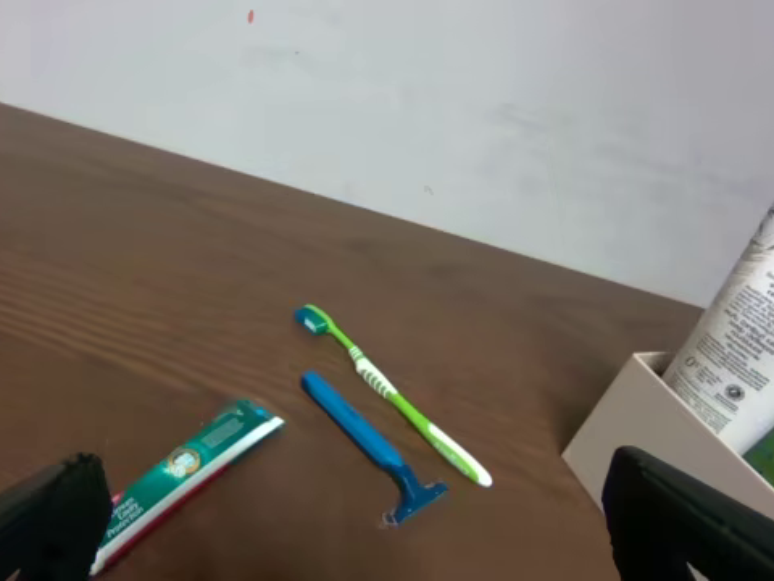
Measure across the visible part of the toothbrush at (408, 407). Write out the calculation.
Real size ≈ 18.0 cm
Edges: (303, 309), (490, 484)
Size in pixels = sqrt((490 - 303)^2 + (484 - 309)^2) = 256 px
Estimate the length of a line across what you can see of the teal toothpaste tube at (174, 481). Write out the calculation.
Real size ≈ 2.0 cm
Edges: (159, 463), (186, 495)
Size in pixels = sqrt((186 - 159)^2 + (495 - 463)^2) = 42 px
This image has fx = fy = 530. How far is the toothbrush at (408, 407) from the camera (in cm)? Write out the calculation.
Distance from the camera = focal length * real size / size in pixels = 530 * 18.0 / 256 = 37.3 cm
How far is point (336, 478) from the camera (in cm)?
29.5
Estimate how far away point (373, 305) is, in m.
0.452
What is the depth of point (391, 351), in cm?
40.5
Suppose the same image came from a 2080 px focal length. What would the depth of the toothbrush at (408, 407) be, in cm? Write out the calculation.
Distance from the camera = focal length * real size / size in pixels = 2080 * 18.0 / 256 = 146.2 cm
